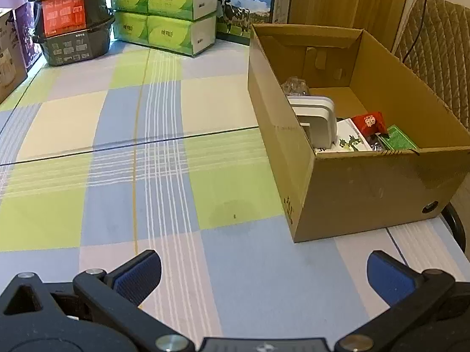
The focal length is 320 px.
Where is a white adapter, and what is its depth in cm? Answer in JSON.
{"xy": [315, 119], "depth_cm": 34.2}
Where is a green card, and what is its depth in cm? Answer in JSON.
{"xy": [398, 139], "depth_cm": 40.2}
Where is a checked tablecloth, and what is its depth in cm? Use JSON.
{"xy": [110, 178], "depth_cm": 39.3}
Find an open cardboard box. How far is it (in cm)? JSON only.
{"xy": [377, 191], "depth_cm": 30.9}
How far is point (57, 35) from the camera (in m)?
0.533
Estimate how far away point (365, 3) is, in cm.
85.6
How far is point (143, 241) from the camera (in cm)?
33.3
